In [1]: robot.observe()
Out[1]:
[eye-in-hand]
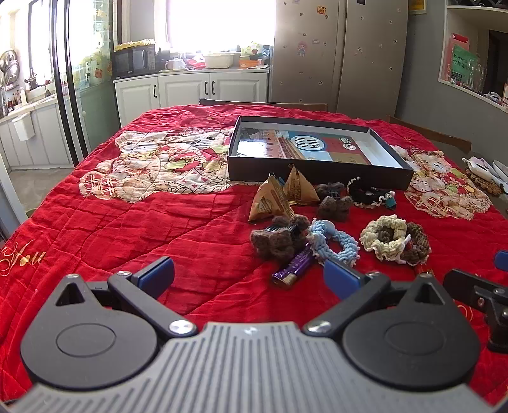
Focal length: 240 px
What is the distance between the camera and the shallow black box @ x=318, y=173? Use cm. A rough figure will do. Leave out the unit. 35
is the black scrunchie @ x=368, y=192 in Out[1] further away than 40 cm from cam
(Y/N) N
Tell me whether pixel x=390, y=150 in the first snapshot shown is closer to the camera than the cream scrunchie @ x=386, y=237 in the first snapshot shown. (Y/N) N
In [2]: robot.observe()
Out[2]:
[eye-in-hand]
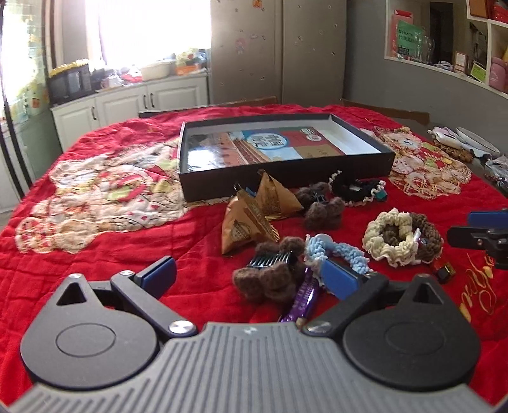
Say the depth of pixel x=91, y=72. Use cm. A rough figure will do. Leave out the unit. 133
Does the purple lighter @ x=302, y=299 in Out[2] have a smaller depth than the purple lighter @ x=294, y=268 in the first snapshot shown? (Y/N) Y
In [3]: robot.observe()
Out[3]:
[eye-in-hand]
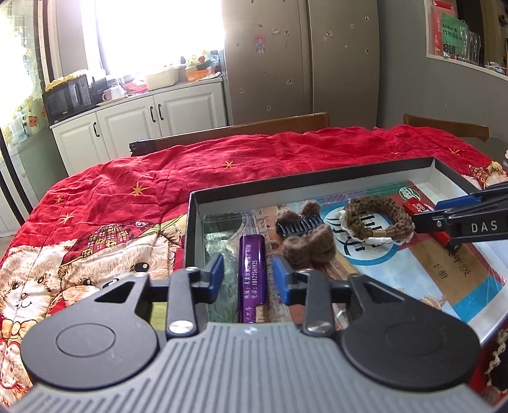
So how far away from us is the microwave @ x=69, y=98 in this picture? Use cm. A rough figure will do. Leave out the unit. 120
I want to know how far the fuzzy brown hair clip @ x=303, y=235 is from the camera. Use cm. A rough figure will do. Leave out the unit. 17
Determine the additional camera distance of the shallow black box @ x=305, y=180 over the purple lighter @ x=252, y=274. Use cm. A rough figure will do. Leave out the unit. 7
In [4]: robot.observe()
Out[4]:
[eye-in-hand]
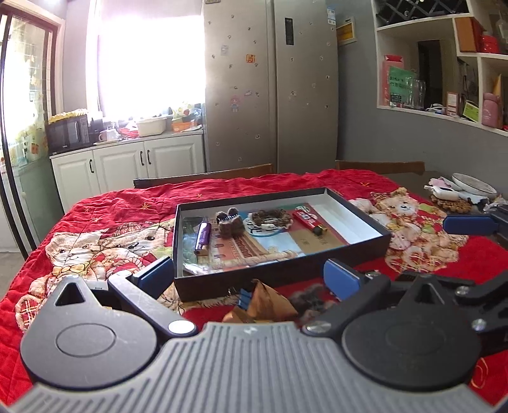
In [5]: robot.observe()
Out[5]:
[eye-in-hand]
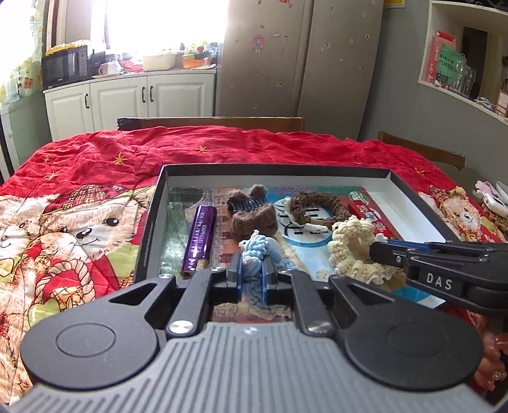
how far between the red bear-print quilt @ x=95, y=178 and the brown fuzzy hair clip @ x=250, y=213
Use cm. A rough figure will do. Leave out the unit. 24
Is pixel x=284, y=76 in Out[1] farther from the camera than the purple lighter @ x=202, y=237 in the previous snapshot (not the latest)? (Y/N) Y
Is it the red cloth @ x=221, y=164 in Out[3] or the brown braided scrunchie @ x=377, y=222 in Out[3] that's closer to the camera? brown braided scrunchie
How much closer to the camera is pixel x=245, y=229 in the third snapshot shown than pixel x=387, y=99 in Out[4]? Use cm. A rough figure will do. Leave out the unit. 90
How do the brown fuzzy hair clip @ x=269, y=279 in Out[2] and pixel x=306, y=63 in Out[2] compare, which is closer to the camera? brown fuzzy hair clip @ x=269, y=279 in Out[2]
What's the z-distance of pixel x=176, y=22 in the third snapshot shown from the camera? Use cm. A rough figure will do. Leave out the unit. 142
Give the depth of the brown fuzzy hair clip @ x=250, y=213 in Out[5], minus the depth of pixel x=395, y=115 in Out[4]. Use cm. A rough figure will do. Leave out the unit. -89
